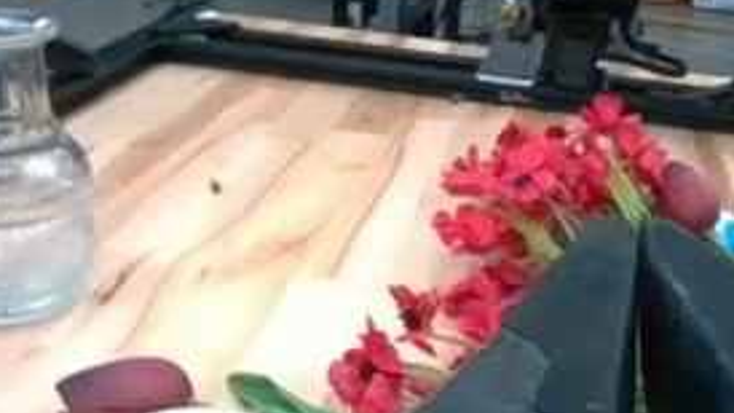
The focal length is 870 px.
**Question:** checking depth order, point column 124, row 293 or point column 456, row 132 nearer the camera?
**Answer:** point column 124, row 293

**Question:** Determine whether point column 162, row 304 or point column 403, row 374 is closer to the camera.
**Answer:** point column 403, row 374

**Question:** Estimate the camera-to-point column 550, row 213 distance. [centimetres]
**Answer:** 42.3

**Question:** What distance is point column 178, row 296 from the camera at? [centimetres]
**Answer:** 46.3

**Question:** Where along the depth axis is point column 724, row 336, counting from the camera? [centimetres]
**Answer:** 7.0

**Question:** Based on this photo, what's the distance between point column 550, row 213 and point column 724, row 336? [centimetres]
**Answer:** 35.8

